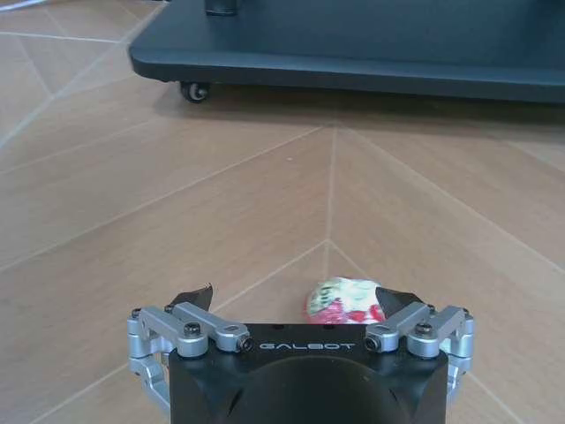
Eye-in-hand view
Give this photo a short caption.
Robot gripper above a wood-look floor
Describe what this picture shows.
A robot gripper is held over a light wood-look floor near a small red, white and green item, with a dark wheeled base at the top of the view.
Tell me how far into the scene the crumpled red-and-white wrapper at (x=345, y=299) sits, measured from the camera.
around 227mm
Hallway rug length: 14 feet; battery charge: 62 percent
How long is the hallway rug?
The hallway rug is 14 feet long.
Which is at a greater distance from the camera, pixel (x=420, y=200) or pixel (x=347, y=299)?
pixel (x=420, y=200)
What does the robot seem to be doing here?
It seems to be moving its open gripper toward a small item on the floor, perhaps to pick it up.
